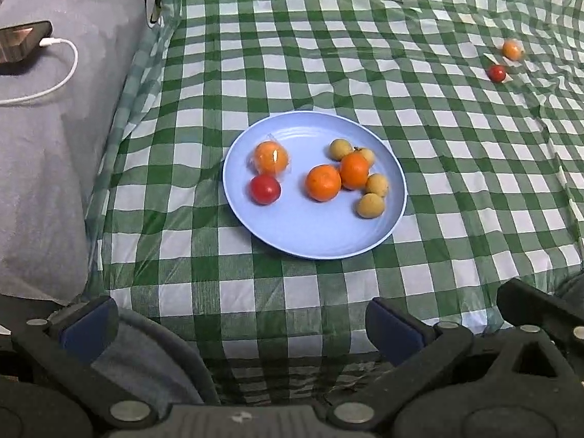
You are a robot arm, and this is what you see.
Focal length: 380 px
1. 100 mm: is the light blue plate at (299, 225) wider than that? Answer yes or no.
Yes
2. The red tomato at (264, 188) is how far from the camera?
Around 379 mm
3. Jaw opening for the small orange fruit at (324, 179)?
Around 38 mm
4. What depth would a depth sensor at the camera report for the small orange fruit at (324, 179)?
Around 378 mm
